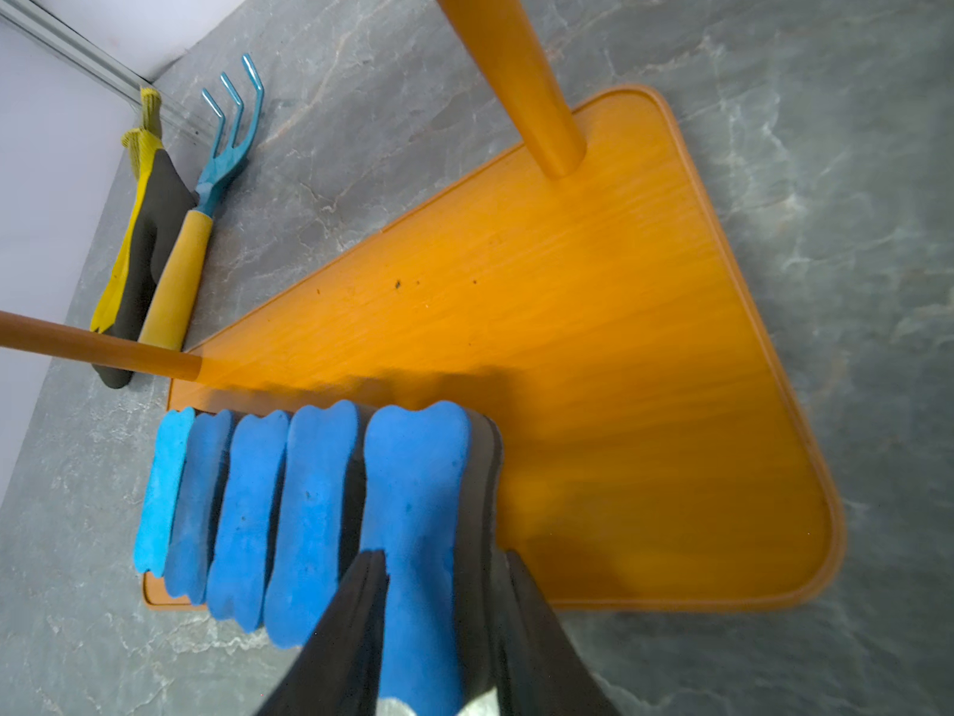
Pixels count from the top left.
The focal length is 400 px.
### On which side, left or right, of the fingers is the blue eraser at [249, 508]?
Left.

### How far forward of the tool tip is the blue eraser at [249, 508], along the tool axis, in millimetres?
About 43 mm.

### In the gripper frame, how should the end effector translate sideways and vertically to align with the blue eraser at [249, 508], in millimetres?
68 mm to the left, 26 mm down.

